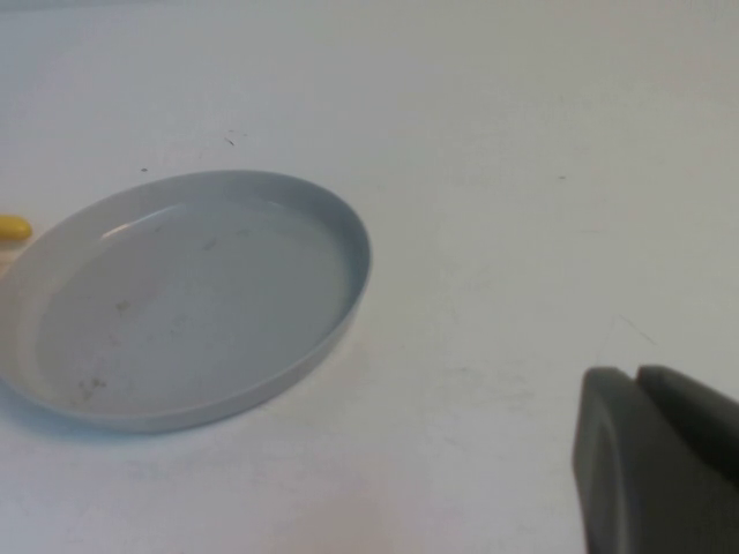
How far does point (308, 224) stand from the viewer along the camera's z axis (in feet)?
1.31

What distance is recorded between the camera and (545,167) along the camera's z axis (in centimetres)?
43.9

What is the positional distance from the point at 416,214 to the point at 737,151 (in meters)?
0.20

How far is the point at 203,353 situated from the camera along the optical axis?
1.087ft

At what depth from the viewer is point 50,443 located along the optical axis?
30.4cm

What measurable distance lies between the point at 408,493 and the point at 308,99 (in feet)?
1.21

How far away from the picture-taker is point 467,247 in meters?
0.38

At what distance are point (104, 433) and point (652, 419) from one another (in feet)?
0.86

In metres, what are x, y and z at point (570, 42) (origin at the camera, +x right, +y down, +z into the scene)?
(0.170, -0.209, 0.590)

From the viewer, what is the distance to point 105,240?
402mm

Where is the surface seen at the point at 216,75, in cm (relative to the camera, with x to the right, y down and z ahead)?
(-13.0, -18.7, 60.7)

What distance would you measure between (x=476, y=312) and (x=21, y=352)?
0.22m

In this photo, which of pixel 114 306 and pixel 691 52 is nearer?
pixel 114 306

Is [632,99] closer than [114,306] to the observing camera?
No

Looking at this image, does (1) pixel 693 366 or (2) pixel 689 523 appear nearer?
(2) pixel 689 523

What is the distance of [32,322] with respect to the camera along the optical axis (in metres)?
0.35

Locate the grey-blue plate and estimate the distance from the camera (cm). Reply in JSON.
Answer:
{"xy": [185, 300], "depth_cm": 36.3}

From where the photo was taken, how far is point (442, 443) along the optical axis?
0.28 metres
